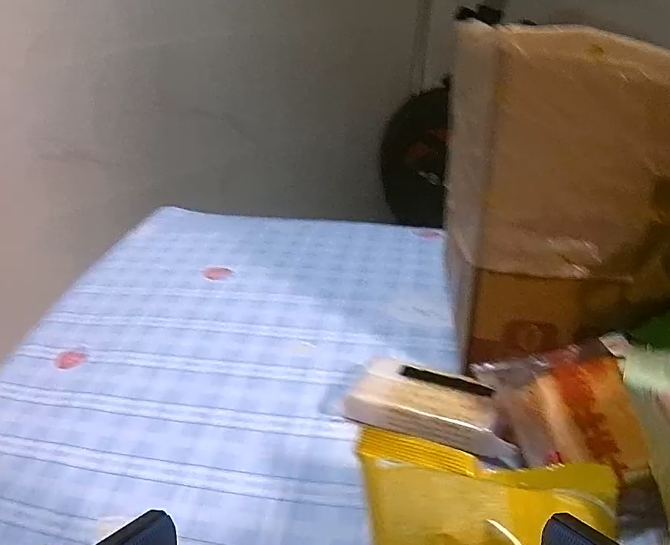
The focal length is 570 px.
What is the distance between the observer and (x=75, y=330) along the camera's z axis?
429 millimetres

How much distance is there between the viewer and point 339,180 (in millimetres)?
1558

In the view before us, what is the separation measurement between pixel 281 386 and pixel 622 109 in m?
0.261

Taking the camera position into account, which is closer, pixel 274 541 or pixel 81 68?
pixel 274 541

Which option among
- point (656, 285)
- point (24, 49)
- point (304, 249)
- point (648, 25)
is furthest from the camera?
point (648, 25)

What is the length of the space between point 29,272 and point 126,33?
1.663 ft

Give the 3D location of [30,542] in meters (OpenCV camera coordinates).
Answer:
(-0.159, 0.129, 0.241)

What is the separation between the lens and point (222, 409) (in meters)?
0.340

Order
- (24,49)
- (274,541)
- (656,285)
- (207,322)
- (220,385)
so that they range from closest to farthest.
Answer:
1. (274,541)
2. (656,285)
3. (220,385)
4. (207,322)
5. (24,49)

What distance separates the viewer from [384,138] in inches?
60.92

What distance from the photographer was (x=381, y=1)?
1449 mm

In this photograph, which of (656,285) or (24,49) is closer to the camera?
(656,285)

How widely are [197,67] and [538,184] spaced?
40.88 inches

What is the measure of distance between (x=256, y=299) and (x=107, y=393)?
15.1 cm

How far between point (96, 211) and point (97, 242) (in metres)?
0.066

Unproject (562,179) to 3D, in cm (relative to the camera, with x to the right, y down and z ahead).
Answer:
(12.1, -5.4, 29.4)

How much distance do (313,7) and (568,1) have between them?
657 millimetres

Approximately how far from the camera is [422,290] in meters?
0.479

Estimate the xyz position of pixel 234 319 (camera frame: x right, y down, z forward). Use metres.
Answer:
(-0.077, 0.035, 0.438)

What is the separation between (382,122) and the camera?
1.598m

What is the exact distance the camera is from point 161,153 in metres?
1.171

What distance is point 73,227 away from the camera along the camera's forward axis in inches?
42.33

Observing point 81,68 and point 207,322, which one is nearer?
point 207,322
